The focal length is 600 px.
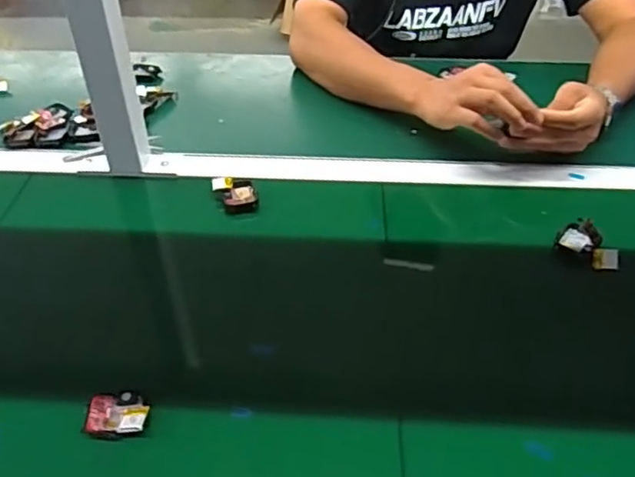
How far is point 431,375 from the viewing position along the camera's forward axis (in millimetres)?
1123

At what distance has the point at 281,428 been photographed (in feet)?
1.490

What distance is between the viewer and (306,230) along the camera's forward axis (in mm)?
674

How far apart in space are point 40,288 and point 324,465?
471mm

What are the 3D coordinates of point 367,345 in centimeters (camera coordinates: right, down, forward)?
(9.1, 19.3, 108.2)

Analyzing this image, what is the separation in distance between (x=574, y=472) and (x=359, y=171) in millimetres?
394

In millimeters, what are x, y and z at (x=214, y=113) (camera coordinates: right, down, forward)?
(-144, -175, 842)

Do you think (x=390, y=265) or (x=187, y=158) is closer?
(x=187, y=158)

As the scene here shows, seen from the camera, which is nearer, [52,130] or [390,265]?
[52,130]

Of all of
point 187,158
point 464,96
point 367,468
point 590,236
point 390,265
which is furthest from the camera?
point 390,265

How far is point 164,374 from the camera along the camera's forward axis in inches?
34.37

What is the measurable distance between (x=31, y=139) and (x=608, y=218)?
711 mm

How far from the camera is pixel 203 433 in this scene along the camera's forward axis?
453mm

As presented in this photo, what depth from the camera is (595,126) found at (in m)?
0.670

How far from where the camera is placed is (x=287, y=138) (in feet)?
2.896

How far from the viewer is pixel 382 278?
1086 millimetres

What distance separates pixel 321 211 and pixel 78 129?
0.335m

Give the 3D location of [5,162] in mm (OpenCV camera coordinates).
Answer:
(-363, -88, 700)

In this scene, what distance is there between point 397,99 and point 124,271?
1.318 feet

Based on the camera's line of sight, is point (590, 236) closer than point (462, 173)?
Yes

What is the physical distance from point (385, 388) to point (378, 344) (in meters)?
0.086

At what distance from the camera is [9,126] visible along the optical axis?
74.2 centimetres

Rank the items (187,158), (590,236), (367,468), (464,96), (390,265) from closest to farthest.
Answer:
(367,468) → (590,236) → (464,96) → (187,158) → (390,265)
